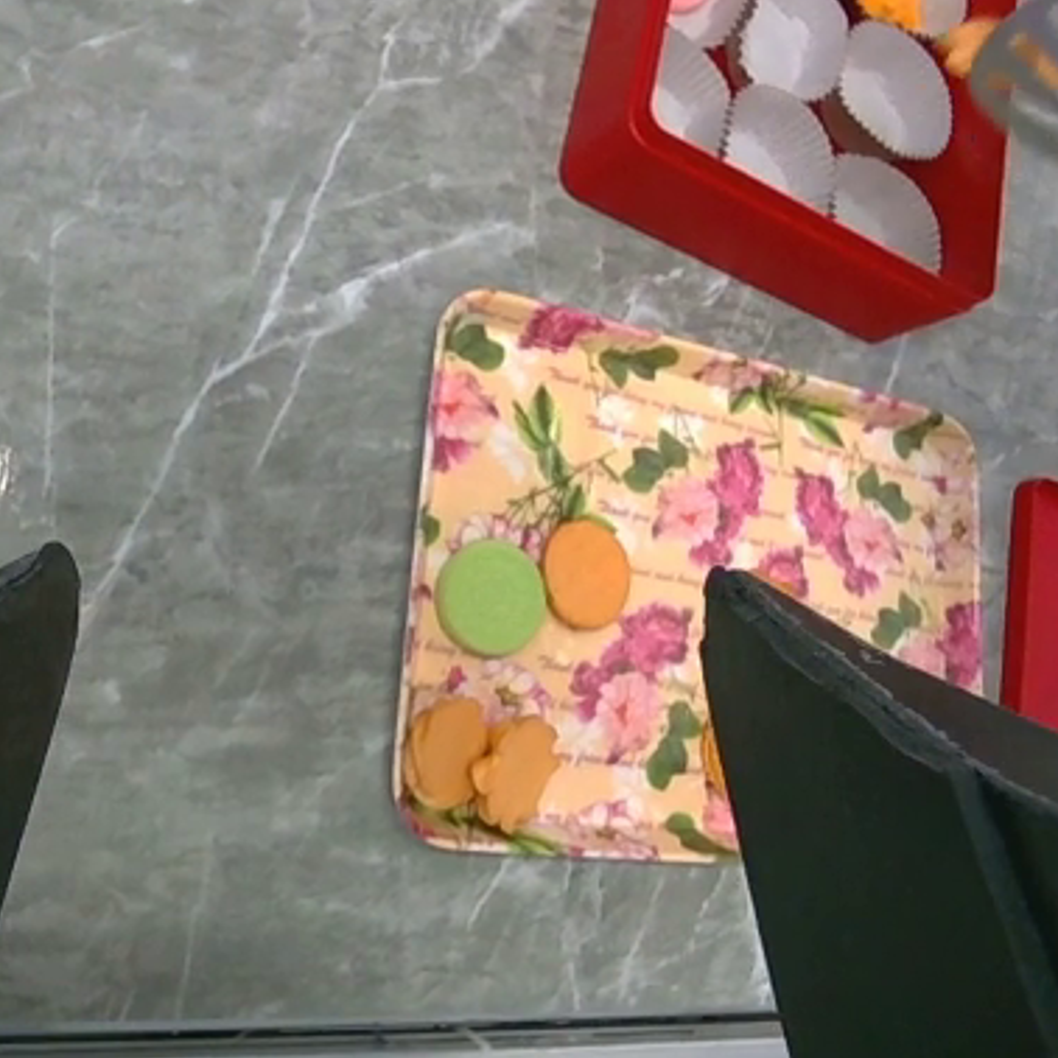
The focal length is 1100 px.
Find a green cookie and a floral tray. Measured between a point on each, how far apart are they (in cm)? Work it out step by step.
Green cookie: at (494, 589), depth ≈ 42.0 cm
Floral tray: at (723, 460), depth ≈ 48.6 cm
Gap in the image plane ≈ 11.7 cm
Depth gap = 48.6 − 42.0 = 6.6 cm
Total distance = √(gap in the image plane² + depth gap²) = √(11.7² + 6.6²) = 13.4 cm
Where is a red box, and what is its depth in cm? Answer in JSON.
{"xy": [647, 180], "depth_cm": 45.2}
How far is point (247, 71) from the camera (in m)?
0.428
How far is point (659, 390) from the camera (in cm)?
47.9
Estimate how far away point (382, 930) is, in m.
0.390
